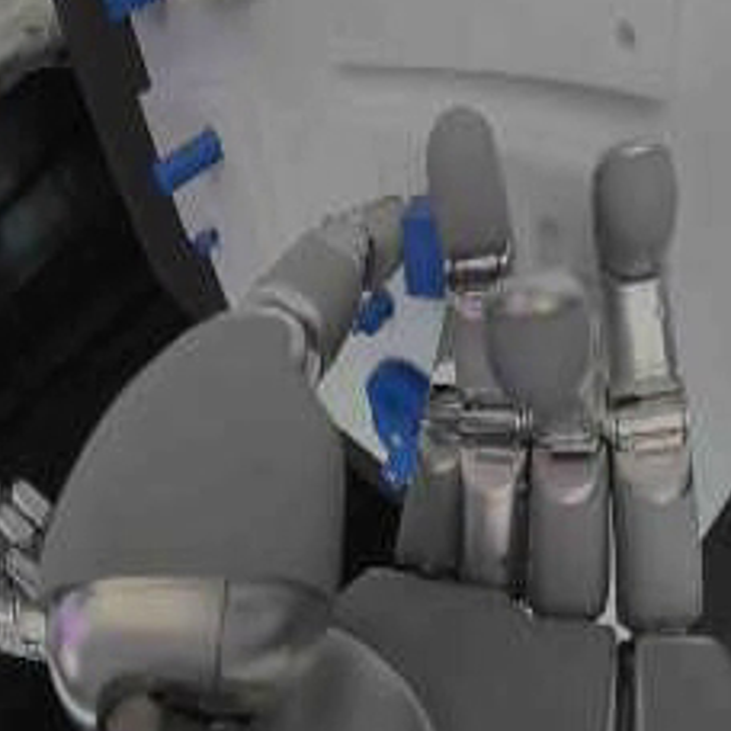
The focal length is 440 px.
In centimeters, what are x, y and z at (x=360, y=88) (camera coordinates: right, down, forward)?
(-0.2, -7.5, 13.7)

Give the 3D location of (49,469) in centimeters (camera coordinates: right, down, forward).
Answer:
(-85.4, 23.8, 101.0)

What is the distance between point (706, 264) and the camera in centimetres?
8.8

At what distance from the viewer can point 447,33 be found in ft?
0.324

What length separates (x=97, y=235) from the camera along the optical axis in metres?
1.249

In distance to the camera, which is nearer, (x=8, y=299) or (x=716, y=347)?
(x=716, y=347)

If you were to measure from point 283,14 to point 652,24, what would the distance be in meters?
0.128

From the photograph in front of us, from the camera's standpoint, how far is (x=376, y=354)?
0.232 meters

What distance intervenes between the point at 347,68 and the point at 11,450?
1.439 m

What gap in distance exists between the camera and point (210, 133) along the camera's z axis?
204mm

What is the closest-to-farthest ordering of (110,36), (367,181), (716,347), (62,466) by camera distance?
1. (716,347)
2. (367,181)
3. (110,36)
4. (62,466)

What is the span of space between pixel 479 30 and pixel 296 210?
0.133m

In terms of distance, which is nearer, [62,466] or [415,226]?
[415,226]

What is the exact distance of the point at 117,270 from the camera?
4.451 ft

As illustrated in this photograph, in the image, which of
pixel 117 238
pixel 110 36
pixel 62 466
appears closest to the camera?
pixel 110 36

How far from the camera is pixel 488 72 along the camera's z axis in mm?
103

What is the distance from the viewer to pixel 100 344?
137.6cm

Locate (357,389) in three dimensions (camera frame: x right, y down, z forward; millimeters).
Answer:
(-5, 12, 276)

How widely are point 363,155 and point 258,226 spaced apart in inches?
3.84

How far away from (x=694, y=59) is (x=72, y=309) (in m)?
1.618

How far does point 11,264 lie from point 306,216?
1.372m

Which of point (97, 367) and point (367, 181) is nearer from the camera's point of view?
point (367, 181)

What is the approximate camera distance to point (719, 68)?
0.064 metres
